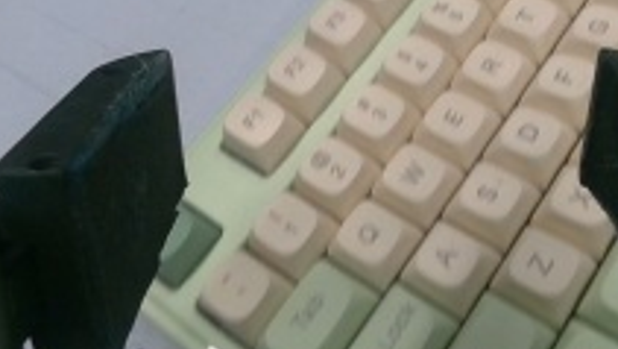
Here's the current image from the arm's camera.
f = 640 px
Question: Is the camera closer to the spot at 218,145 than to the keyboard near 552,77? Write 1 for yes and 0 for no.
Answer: 0

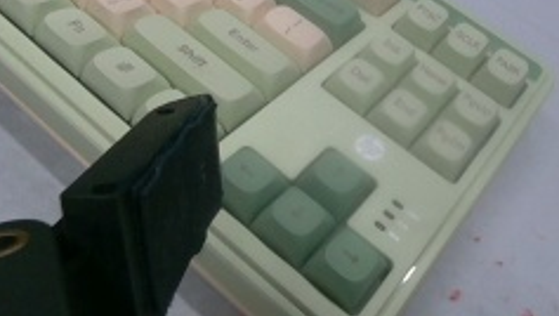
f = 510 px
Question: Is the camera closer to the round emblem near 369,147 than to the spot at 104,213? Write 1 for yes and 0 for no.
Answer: 0

